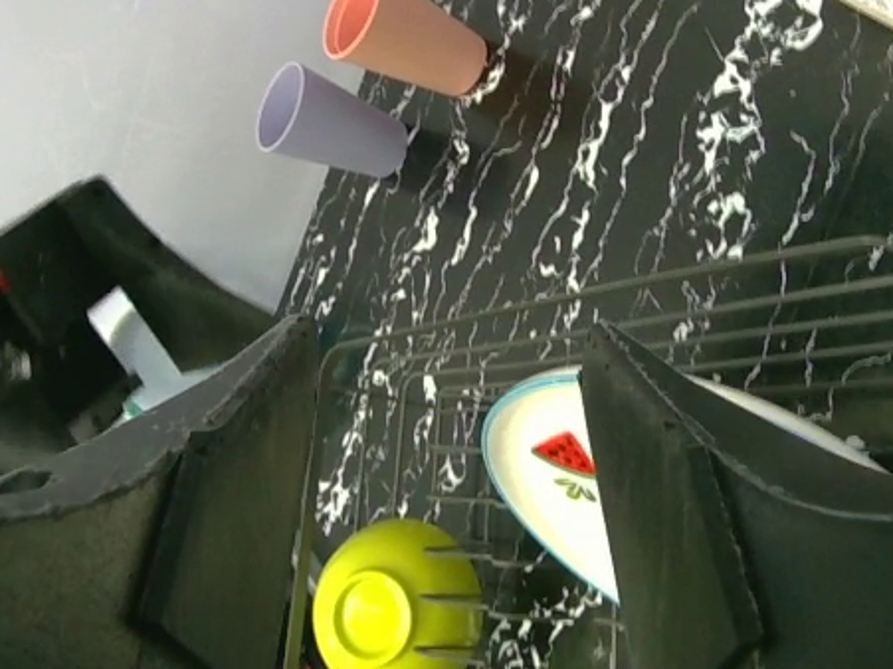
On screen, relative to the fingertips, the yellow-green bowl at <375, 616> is lower.
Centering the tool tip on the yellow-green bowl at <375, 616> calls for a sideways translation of 0.043 metres to the left.
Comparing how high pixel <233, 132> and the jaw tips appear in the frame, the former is higher.
